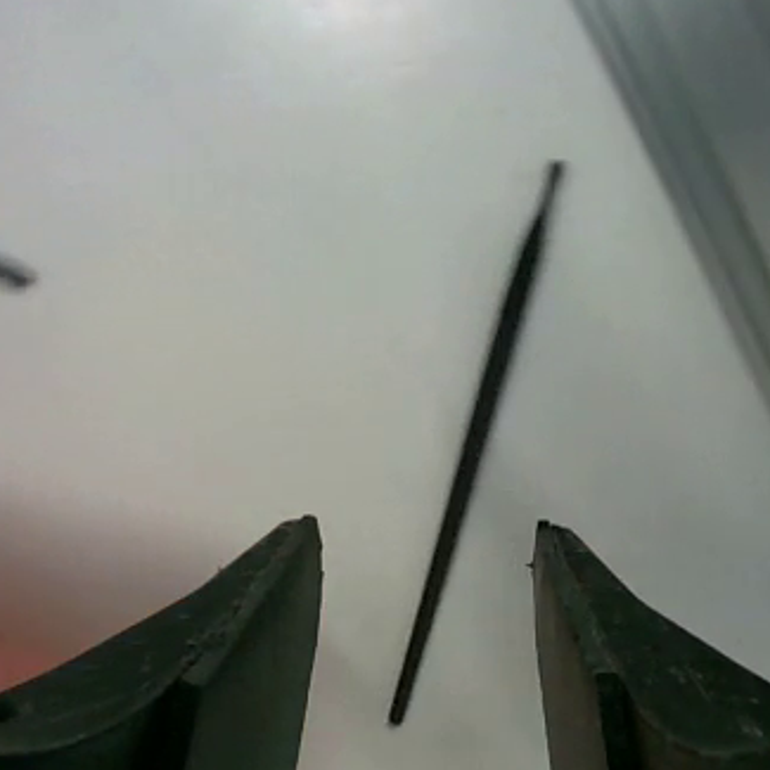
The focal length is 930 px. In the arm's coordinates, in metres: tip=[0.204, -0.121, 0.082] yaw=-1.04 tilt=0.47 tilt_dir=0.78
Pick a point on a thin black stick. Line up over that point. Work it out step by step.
Thin black stick: at (515, 304)
Going straight down, the gripper lands at: (482, 366)
Offset right in the image ≈ 0.008 m
Offset up in the image ≈ 0.016 m
Image right, in the arm's axes = (cos(yaw), sin(yaw)) = (cos(-1.04), sin(-1.04)) = (0.506, -0.862)
Image up, in the arm's axes = (-sin(yaw), cos(yaw)) = (0.862, 0.506)
Move = offset right * image right + offset up * image up = 0.008 * (0.506, -0.862) + 0.016 * (0.862, 0.506) = (0.018, 0.001) m
Goal = tip + move = (0.204, -0.121) + (0.018, 0.001) = (0.222, -0.120) m
Length of the move = sqrt(0.018^2 + 0.001^2) = 0.018 m
Lined up before moving (within 0.02 m)? 0.018 < 0.02, so yes
